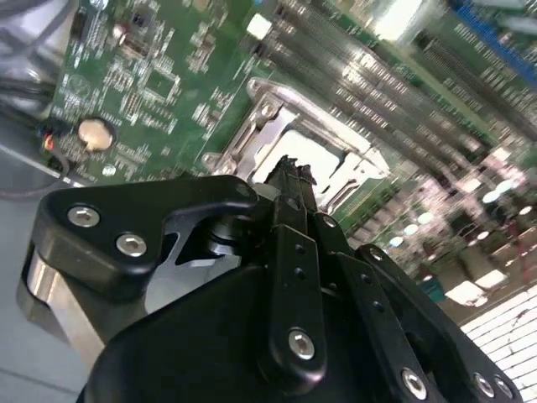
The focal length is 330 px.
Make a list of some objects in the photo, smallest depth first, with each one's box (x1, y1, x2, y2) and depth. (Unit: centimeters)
memory module slot: [280, 0, 491, 162], 16.2 cm
memory module slot: [417, 36, 537, 142], 16.8 cm
memory module slot: [272, 30, 468, 177], 17.7 cm
green motherboard: [52, 0, 504, 233], 18.6 cm
memory module slot: [262, 34, 450, 186], 18.9 cm

